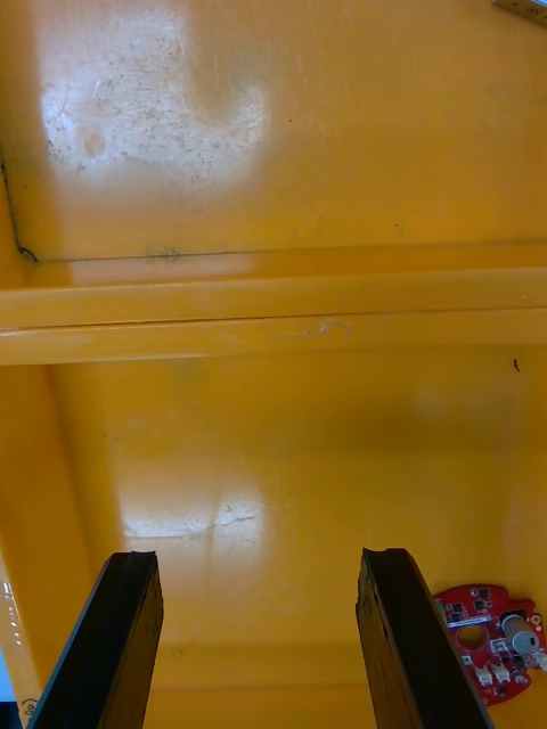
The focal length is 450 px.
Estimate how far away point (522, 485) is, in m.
0.266
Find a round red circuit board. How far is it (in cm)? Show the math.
Position in the image: (490, 639)
Endpoints: (476, 583), (524, 689)
Size in pixels = √((524 - 476)² + (689 - 583)²) = 116 px
Physical size ≈ 8.0 cm
Distance from the camera = focal length · physical size / size in pixels = 450 · 8.0 / 116 = 31.0 cm
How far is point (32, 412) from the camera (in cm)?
23.9
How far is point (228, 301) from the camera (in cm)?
16.9
